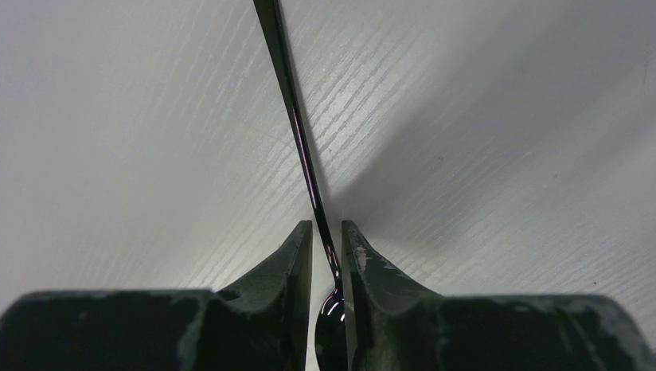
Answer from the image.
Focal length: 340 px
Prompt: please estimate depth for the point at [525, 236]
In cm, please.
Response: Somewhere near 13.1 cm.

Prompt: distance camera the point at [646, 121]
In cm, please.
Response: Around 10.8 cm.

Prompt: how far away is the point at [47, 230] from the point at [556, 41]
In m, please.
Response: About 0.279 m, straight-line.

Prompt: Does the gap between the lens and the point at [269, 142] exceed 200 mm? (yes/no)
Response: No

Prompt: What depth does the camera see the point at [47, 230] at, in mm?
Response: It's 213 mm away.

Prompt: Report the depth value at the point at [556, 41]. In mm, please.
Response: I'd say 108 mm.

